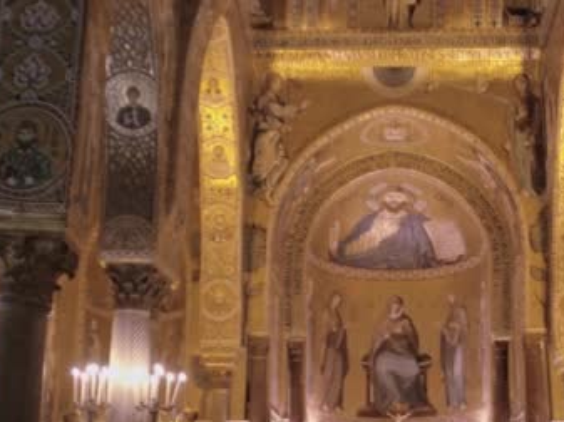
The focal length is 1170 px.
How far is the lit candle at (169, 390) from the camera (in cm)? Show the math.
Edges: (169, 371), (169, 405)
Actual size ~ 40.4 cm
Size in pixels = 405 - 371 = 34 px
Distance = focal length * actual size / size in pixels = 1170 * 40.4 / 34 = 1390.2 cm
